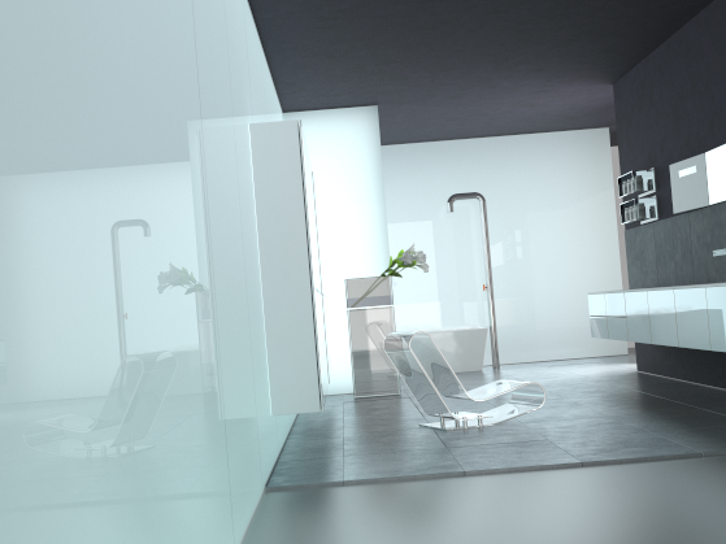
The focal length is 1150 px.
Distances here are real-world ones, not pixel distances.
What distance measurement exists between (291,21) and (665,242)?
5349mm

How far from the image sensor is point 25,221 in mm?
2240

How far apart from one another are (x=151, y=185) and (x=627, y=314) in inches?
366

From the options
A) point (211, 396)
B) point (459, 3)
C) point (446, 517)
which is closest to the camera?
point (211, 396)

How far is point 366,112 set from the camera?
50.0 ft

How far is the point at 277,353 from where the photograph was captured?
866cm

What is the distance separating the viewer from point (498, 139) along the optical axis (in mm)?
19121

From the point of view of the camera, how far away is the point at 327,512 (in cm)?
647

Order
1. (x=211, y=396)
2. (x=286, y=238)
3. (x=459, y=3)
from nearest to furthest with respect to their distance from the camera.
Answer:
(x=211, y=396) < (x=286, y=238) < (x=459, y=3)

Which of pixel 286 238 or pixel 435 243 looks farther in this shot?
pixel 435 243

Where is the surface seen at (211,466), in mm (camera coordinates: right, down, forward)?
(-637, 817, 4804)

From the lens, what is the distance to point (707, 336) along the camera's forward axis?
9.75 metres

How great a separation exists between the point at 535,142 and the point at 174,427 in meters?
15.8

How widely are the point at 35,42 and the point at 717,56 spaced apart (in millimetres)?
9783

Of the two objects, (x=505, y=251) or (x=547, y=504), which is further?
(x=505, y=251)

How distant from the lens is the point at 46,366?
231 centimetres

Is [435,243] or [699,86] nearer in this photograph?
[699,86]

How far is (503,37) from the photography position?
1194 cm

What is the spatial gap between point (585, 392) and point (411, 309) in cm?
664

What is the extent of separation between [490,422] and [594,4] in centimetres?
405

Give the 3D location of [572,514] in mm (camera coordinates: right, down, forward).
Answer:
(1061, 1234, 5860)

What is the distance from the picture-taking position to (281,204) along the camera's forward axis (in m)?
8.70

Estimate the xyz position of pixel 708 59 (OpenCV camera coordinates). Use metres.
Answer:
(3.40, -2.10, 11.45)
